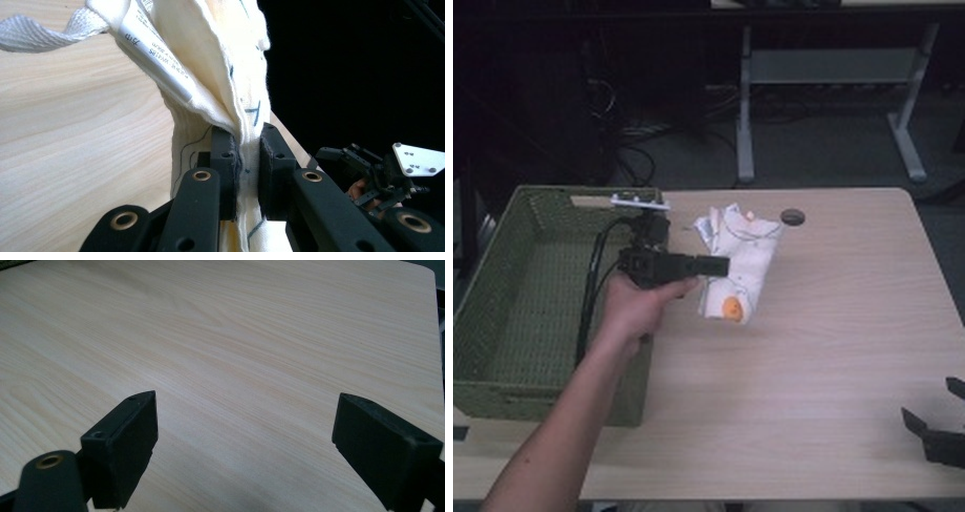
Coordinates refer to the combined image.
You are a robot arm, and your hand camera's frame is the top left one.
Q: Distance from camera to the cloth bag at (210, 63): does it exceed 50 millimetres?
A: Yes
Q: Tell me which of the spot at (383, 188) and the spot at (24, 177) is more distant from the lens. Reply in plain English.
A: Of the spot at (383, 188) and the spot at (24, 177), the more remote from the camera is the spot at (383, 188).
Q: Could you figure out which of the spot at (172, 36) and the spot at (283, 28) is farther away? Reply in plain English.
A: From the camera's viewpoint, the farther of the spot at (172, 36) and the spot at (283, 28) is the spot at (283, 28).
Q: Hey, which is nearer the camera, the spot at (132, 23) or the spot at (4, 122)? Reply in plain English.
A: Between the spot at (132, 23) and the spot at (4, 122), the one that comes first in depth is the spot at (132, 23).
